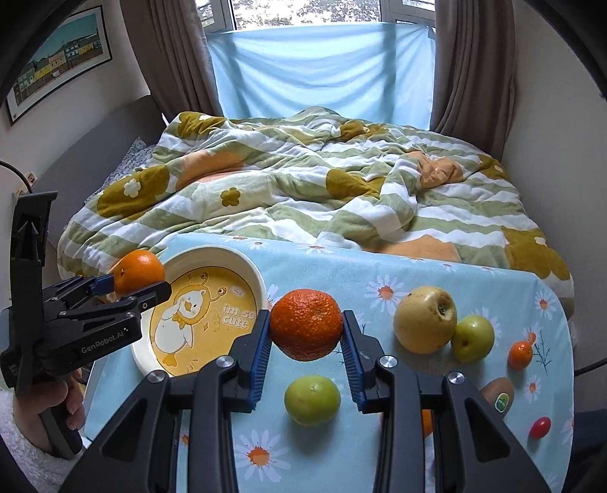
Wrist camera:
Tell me the distance from the camera to the mandarin at (305,329).
Answer: It's about 0.099 m away.
how far away is the spot at pixel (300,322) from the camera in this shot
Answer: Somewhere near 0.100 m.
Which is closer: the spot at pixel (243,341), the spot at pixel (338,302)?
Answer: The spot at pixel (243,341) is closest.
